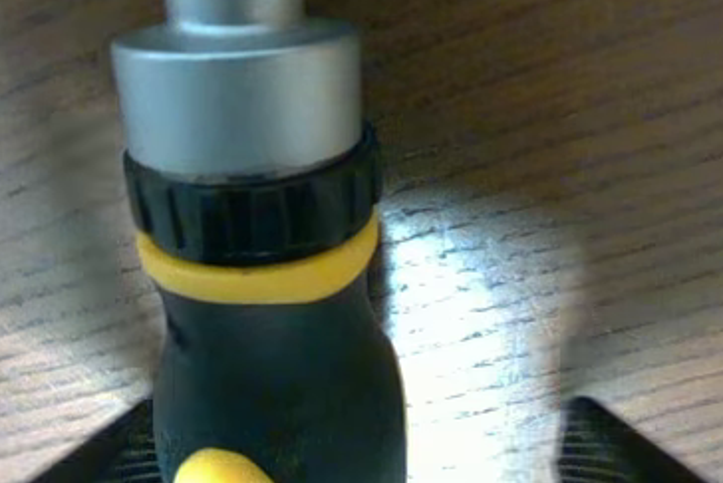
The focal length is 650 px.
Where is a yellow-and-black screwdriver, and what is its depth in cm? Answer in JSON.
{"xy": [253, 148], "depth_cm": 5.3}
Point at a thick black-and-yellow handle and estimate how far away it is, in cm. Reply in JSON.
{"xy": [279, 404], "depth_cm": 6.2}
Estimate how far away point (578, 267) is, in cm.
8.6
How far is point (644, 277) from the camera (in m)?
0.087
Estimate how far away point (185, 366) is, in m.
0.063
